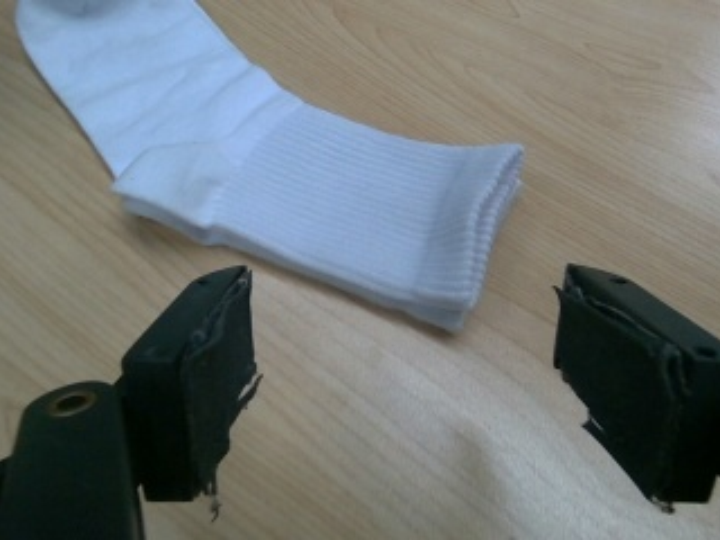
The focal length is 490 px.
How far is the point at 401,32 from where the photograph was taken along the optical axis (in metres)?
0.253

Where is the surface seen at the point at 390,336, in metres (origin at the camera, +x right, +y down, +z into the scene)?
(0.011, 0.023, 0.172)

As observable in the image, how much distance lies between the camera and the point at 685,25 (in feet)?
0.801

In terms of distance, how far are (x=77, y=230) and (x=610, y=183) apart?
0.220 meters

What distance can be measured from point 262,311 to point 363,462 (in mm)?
64

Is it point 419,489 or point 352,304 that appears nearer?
point 419,489

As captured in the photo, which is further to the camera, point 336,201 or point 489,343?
point 336,201

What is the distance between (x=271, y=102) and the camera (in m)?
0.216

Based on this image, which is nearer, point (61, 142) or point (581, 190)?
point (581, 190)

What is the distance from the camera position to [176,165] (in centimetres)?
18.5

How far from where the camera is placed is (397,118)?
0.734 feet

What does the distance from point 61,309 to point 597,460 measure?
19.4 centimetres

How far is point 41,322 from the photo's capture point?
18.2 cm

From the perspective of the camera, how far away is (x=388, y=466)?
0.151m

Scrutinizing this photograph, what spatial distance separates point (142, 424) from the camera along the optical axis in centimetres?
6.8

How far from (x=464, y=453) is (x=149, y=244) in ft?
0.467

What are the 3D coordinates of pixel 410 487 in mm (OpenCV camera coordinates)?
(15, 66, 148)
